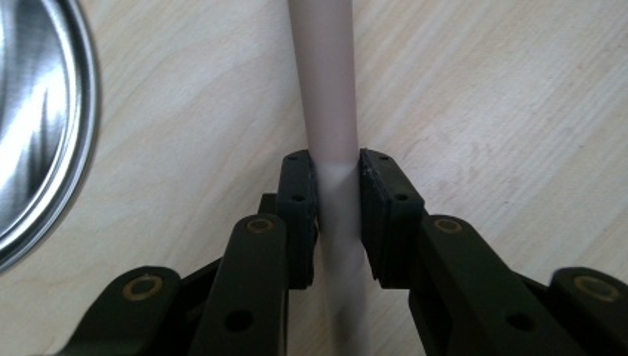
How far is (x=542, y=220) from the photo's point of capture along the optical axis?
0.12m

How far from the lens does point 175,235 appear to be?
4.55 inches

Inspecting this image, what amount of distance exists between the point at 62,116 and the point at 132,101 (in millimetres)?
24

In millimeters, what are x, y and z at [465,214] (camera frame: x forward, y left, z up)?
(117, -55, -13)

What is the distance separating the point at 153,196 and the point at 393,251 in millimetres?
86

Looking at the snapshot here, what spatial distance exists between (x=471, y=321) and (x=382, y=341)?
0.245 ft

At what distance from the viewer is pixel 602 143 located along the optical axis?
0.385 feet

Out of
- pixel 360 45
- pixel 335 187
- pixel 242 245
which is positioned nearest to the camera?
pixel 242 245

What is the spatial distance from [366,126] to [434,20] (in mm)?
45

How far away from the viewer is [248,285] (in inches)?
2.23

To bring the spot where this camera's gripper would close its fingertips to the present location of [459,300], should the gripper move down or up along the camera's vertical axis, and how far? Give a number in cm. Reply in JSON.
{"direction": "down", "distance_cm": 1.9}

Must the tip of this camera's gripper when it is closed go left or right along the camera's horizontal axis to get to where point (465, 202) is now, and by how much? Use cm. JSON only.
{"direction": "right", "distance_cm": 4.6}

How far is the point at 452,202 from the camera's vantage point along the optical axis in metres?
0.12

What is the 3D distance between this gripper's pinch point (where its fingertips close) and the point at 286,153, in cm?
2.3

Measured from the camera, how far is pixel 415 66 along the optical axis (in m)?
0.12

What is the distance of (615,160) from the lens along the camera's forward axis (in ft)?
0.39

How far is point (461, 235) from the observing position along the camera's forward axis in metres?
0.07

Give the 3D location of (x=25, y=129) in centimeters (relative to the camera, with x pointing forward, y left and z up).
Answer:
(11.1, 10.0, 1.7)

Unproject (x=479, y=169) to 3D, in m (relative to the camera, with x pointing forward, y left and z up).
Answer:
(0.117, -0.060, 0.003)

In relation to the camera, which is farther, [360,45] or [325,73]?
[360,45]

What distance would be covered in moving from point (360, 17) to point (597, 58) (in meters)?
0.09

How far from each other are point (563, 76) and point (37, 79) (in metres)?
0.19

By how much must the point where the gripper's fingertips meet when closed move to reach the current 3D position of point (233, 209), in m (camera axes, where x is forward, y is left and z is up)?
(0.004, 0.039, -0.009)

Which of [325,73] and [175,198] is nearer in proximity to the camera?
[325,73]

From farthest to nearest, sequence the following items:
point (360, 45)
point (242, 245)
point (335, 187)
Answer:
1. point (360, 45)
2. point (335, 187)
3. point (242, 245)

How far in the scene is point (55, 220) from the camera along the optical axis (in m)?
0.11

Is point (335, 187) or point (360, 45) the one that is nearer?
point (335, 187)
